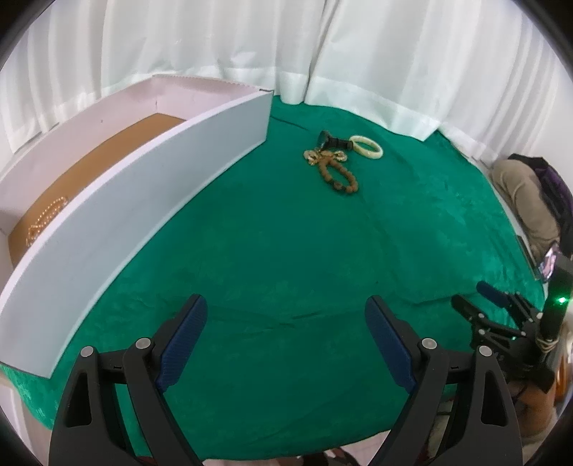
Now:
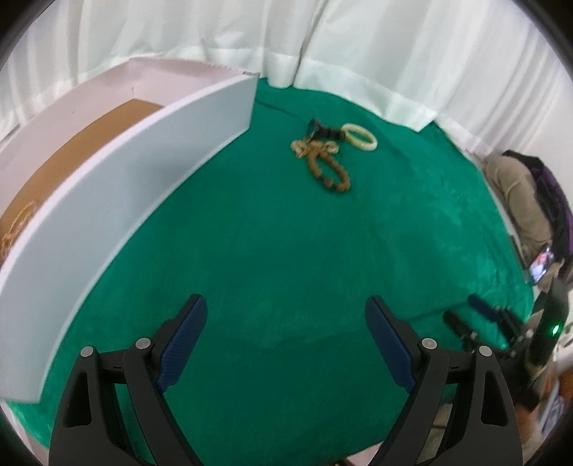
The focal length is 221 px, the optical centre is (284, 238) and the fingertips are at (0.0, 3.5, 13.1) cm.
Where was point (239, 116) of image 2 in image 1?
[256, 129]
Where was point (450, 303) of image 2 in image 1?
[456, 292]
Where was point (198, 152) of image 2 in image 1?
[218, 161]
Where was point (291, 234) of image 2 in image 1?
[304, 228]
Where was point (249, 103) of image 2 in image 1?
[265, 117]
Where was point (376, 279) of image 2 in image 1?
[382, 269]
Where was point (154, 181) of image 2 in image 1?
[176, 187]
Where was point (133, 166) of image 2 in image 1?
[157, 173]
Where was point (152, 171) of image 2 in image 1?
[174, 177]
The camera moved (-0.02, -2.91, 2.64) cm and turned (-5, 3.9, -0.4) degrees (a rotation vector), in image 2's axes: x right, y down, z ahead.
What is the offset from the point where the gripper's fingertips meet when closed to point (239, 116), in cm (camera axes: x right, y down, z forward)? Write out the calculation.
Same point in image 1: (256, 129)
Lens distortion: too large to triangulate
Depth by eye ≈ 26.7 cm
Right of the camera ≈ -6.2 cm
Down from the camera ≈ -16.8 cm
Offset = (right, down, depth) - fingertips = (-6.2, -16.8, 26.7) - (0.0, 3.5, 13.1) = (-6.2, -20.3, 13.6) cm
If I closed now, would that point be between the fingertips? no
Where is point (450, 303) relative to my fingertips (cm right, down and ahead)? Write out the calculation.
Same point in image 1: (456, 292)
Lens distortion: too large to triangulate
Depth by eye ≈ 21.3 cm
Right of the camera ≈ 21.2 cm
Down from the camera ≈ 8.3 cm
Offset = (right, down, depth) - fingertips = (21.2, 8.3, 21.3) - (0.0, 3.5, 13.1) = (21.2, 4.8, 8.2) cm
If I closed now, would that point be between the fingertips? no
